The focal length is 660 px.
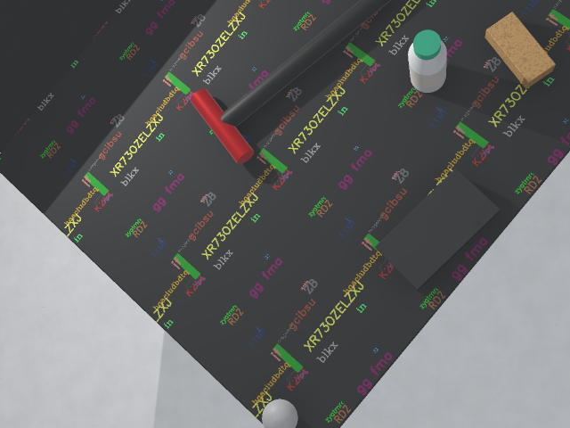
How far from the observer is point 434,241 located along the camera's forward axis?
2.514 feet

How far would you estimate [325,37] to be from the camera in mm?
837

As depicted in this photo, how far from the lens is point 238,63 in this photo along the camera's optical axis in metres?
0.886

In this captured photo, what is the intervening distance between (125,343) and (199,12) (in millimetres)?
1181

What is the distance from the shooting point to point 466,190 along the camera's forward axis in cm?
76.7

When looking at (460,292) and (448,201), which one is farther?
(460,292)

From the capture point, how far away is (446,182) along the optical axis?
2.536 feet

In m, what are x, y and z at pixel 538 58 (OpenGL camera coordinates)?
(0.300, 0.184, -0.774)

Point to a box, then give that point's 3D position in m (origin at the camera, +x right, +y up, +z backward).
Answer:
(519, 50), at (0.280, 0.195, -0.780)

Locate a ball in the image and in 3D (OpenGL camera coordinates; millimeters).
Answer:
[280, 415], at (-6, -234, -764)

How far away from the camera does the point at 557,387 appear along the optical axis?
1.581 meters

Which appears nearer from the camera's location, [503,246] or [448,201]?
[448,201]

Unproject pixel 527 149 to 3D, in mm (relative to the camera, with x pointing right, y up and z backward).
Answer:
(291, 78, -786)

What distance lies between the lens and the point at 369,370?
789mm

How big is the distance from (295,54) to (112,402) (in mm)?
1319

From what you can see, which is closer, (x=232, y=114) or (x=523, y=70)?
(x=523, y=70)

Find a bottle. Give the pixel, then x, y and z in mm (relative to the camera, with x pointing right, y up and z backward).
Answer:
(427, 61), at (161, 171, -739)

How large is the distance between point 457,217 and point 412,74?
178 mm

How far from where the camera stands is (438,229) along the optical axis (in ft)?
2.516

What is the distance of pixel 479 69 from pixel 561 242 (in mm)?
963
